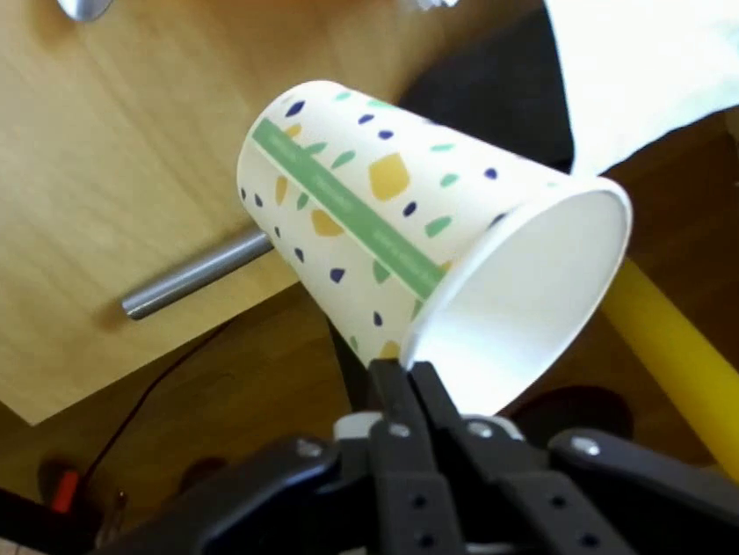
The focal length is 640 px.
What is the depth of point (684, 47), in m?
0.382
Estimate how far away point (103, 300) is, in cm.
48.2
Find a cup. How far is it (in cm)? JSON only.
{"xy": [452, 247], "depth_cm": 15.0}
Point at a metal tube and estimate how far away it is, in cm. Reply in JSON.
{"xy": [222, 260], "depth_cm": 44.0}
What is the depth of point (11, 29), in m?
0.371
